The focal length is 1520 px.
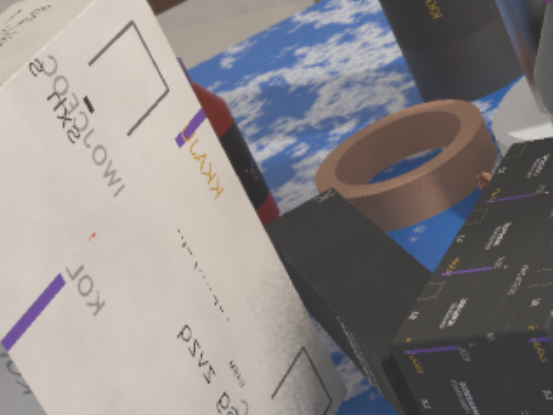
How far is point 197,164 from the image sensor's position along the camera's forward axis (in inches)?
24.59

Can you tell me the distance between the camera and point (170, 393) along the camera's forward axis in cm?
58.5

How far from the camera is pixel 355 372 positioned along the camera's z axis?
70.5 cm

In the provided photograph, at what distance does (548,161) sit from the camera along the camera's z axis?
2.025 ft

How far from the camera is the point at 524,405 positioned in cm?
53.5

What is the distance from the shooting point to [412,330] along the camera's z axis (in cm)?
54.8
